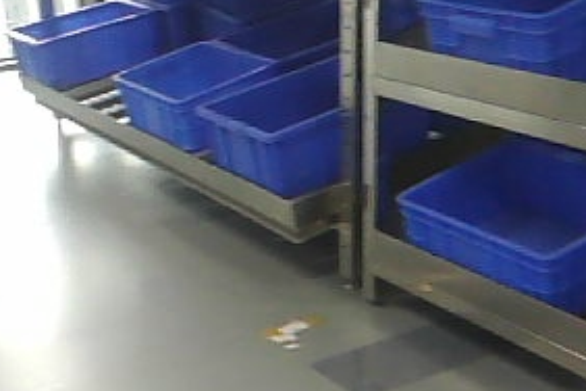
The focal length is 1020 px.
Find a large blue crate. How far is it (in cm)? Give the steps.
Position in the image: (82, 46)
Edges: (20, 64), (167, 21)
Size in the image = sqrt((167 - 20)^2 + (64 - 21)^2) = 153 px
True size: about 51.3 cm
Depth = focal length * true size / size in the image = 1020 * 51.3 / 153 = 342.0 cm
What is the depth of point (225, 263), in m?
2.511
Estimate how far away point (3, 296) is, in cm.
243.0
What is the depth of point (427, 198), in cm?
203.6
